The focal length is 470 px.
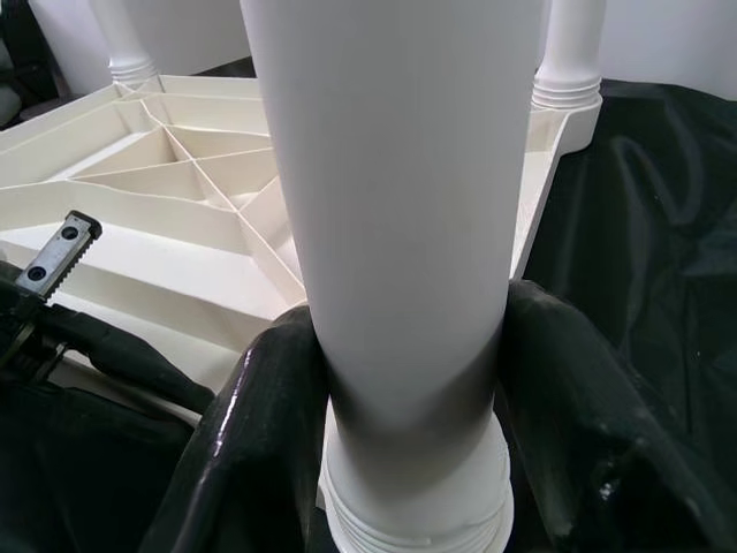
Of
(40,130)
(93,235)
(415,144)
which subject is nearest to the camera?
(415,144)

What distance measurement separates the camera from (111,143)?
0.487 meters

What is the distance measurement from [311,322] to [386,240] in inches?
1.04

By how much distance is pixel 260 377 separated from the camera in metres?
0.065

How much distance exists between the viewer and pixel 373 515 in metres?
0.092

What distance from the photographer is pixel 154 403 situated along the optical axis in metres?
0.211

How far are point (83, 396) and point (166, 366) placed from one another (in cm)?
3.5

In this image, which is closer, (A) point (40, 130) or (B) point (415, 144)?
(B) point (415, 144)

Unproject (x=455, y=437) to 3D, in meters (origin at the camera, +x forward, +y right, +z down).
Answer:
(0.082, 0.015, 0.029)

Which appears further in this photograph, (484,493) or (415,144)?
(484,493)

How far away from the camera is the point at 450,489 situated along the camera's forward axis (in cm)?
8.7

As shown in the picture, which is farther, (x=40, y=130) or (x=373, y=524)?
(x=40, y=130)

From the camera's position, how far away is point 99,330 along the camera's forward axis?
19.6 cm

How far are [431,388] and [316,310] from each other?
0.022 metres

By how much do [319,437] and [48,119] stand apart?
51.2cm

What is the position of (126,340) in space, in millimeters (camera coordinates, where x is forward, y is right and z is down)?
(200, -105, 30)

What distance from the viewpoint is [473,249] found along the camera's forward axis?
63mm

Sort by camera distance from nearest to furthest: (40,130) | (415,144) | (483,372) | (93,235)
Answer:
(415,144) → (483,372) → (93,235) → (40,130)

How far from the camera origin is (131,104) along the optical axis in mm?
490

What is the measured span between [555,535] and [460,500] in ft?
0.089

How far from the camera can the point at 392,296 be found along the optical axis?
2.50 inches

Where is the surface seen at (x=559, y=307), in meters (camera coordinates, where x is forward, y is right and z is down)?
(0.072, 0.030, 0.005)

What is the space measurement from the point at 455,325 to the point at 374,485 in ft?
0.132
